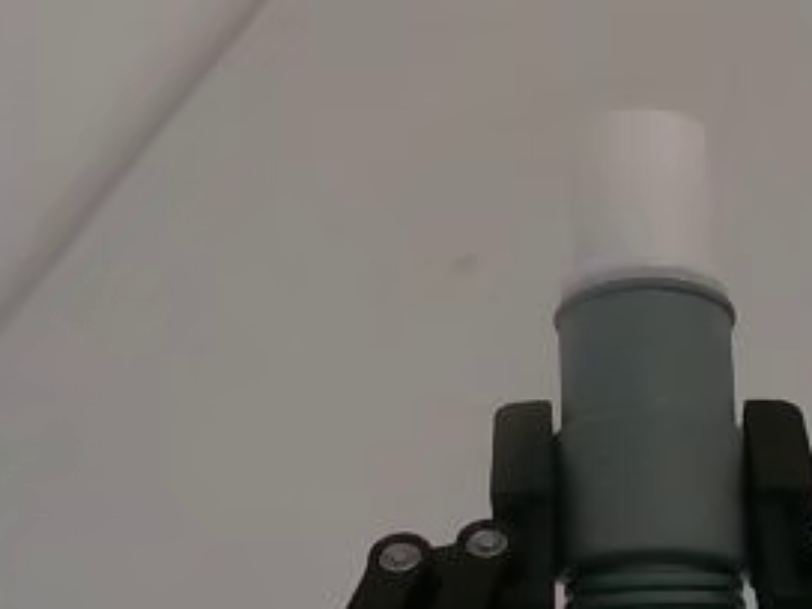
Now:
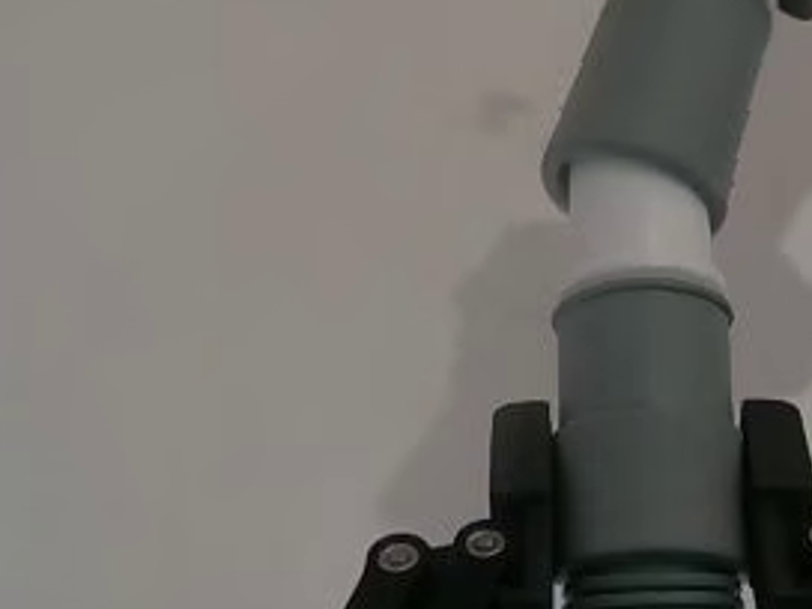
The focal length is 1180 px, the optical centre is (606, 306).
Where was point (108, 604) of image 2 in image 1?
hidden
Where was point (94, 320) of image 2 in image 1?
[560, 183]
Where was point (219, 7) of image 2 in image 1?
out of view
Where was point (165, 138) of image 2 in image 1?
[630, 16]
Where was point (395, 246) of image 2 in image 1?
out of view
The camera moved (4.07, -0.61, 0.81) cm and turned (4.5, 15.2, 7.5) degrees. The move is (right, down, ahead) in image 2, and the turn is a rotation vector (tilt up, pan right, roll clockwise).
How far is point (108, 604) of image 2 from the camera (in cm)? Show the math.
Match in image 1: hidden, so can't triangulate
Depth: about 30.6 cm
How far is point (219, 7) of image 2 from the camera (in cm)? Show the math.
Match in image 1: out of view, so can't triangulate
Depth: about 47.6 cm
